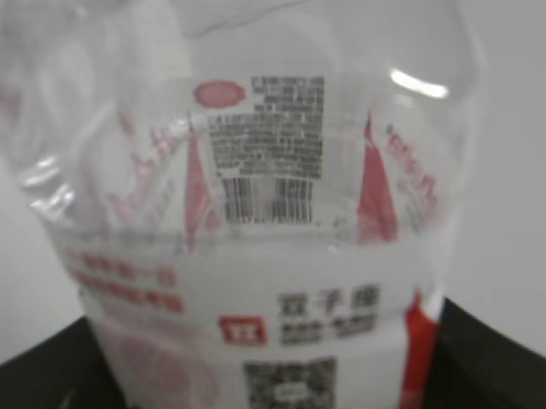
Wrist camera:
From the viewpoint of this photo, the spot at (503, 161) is 11 inches away.
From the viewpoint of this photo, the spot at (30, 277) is 13 inches away.
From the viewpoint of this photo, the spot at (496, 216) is 11 inches away.
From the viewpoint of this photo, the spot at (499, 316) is 11 inches away.
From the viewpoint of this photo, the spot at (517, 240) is 11 inches away.
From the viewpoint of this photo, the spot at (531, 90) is 12 inches away.
